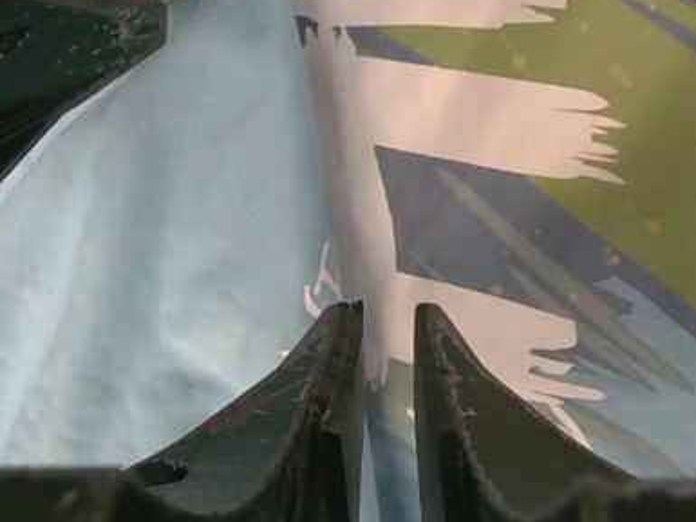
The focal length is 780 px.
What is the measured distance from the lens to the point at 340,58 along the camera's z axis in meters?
0.17

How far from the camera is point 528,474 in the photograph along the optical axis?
0.07 m

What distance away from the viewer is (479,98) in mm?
161

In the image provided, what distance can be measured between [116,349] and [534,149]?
0.12 m

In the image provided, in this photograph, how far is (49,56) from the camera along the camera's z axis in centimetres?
14.0

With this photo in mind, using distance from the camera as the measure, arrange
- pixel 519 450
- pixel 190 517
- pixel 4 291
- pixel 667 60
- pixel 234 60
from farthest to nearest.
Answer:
pixel 4 291 → pixel 234 60 → pixel 667 60 → pixel 519 450 → pixel 190 517

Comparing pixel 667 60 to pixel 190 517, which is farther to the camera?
pixel 667 60

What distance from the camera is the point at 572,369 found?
0.16 m

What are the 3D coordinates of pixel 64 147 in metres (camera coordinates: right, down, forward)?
(-0.069, -0.028, 0.195)

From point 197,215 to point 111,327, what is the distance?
42 millimetres

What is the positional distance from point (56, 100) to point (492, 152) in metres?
0.09

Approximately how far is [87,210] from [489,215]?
0.10 metres

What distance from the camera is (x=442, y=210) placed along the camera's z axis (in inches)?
6.66

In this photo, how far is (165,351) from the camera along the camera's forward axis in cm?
19.7

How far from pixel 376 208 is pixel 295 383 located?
79 mm

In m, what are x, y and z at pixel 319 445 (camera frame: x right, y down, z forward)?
(-0.003, 0.020, 0.088)

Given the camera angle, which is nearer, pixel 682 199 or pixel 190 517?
pixel 190 517

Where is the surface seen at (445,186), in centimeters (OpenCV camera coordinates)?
(2.1, -1.6, 16.8)

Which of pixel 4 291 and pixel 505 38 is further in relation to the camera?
pixel 4 291

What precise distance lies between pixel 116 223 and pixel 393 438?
84mm

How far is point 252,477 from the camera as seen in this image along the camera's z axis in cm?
7.4

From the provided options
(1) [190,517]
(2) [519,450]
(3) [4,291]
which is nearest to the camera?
(1) [190,517]

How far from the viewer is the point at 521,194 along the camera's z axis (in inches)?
6.30
